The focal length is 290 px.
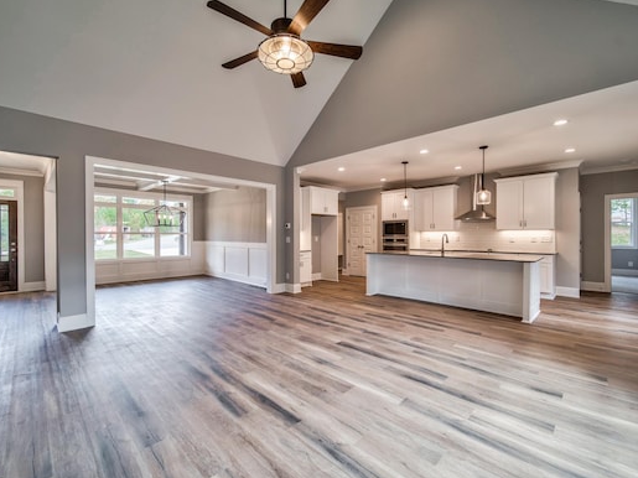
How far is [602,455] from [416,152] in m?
4.53

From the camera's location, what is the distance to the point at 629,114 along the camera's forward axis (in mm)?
3570

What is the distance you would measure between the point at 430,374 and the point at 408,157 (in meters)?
4.13

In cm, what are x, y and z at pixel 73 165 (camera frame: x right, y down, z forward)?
(-337, -102, 408)

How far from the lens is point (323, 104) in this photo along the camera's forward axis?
5.51m

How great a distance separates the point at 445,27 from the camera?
371cm

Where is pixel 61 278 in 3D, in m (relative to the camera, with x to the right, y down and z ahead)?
(-3.49, 0.53, 4.02)

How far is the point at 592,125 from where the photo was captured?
392cm

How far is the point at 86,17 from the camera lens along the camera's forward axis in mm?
3247

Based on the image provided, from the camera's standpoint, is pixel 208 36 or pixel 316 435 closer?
pixel 316 435

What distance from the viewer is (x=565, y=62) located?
3038 mm

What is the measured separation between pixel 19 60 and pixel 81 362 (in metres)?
3.39

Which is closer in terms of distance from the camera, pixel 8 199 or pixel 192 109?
pixel 192 109

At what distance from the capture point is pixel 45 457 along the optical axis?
1.72 meters

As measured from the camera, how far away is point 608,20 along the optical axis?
2.76 meters

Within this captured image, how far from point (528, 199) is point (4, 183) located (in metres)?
11.5

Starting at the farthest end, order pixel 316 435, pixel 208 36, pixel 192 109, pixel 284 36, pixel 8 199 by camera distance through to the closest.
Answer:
pixel 8 199 > pixel 192 109 > pixel 208 36 > pixel 284 36 > pixel 316 435

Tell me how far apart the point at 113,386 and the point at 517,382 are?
11.5ft

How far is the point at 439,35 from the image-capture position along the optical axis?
12.4 ft

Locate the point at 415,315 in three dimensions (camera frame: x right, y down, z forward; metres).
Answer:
(1.53, 1.20, 4.64)

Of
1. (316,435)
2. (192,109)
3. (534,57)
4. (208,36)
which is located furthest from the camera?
(192,109)

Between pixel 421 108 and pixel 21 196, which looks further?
pixel 21 196

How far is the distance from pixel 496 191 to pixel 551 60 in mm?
4219
